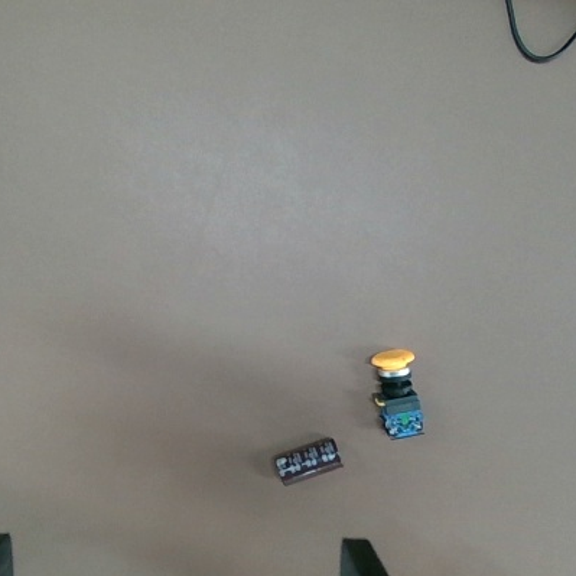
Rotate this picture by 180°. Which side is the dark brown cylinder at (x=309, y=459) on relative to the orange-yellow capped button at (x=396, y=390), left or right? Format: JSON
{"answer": "right"}
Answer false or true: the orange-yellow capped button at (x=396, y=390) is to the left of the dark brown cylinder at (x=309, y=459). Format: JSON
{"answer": "false"}
